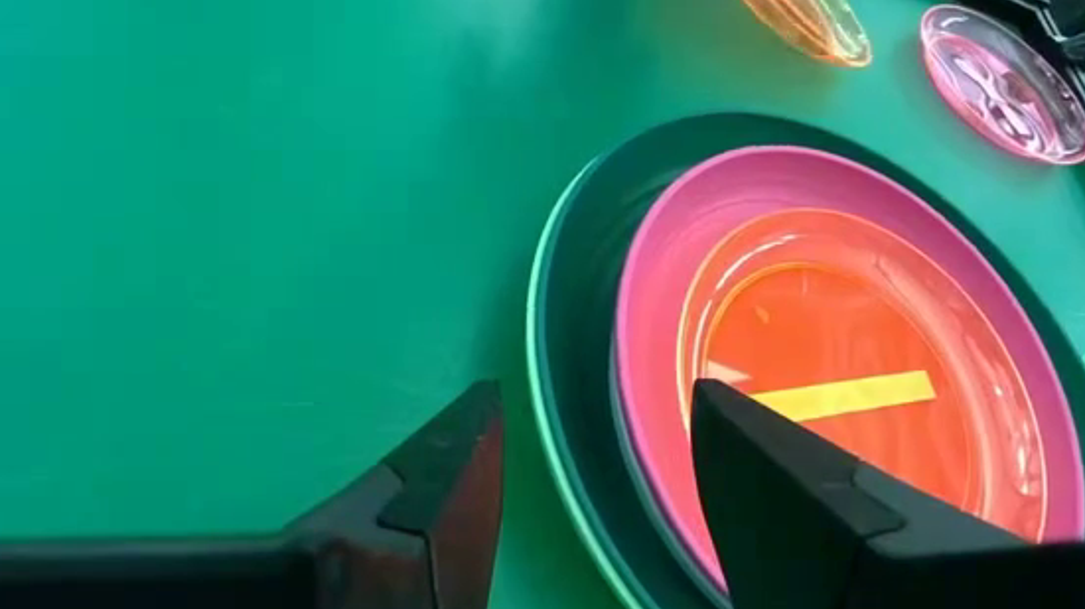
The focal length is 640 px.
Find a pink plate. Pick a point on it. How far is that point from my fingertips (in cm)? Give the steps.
Where the fingertips would meet: pixel (597, 427), depth ≈ 10.9 cm
Pink plate: pixel (1001, 87), depth ≈ 48.3 cm
Forward = object depth − fingertip depth = 48.3 − 10.9 = 37.4 cm
Right of the fingertips ≈ 34.4 cm
Down from the fingertips ≈ -19.4 cm
Total distance = √(forward² + right² + down²) = √(37.4² + 34.4² + (-19.4)²) = 54.4 cm
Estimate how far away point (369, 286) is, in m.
0.234
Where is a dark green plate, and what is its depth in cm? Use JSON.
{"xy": [620, 184], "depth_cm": 24.5}
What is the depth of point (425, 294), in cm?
24.0
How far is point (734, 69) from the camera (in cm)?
38.1
